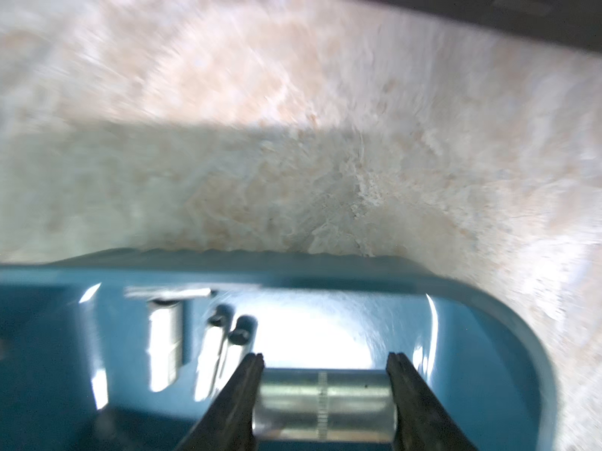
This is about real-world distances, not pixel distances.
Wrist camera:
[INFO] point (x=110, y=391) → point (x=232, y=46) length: 207 mm
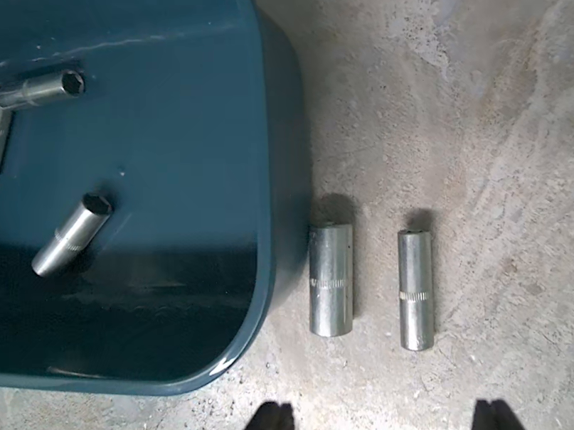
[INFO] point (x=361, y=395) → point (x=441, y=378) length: 39 mm
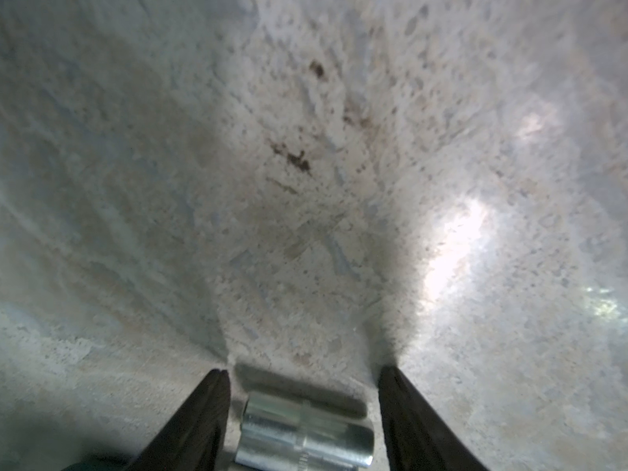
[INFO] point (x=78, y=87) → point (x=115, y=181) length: 23 mm
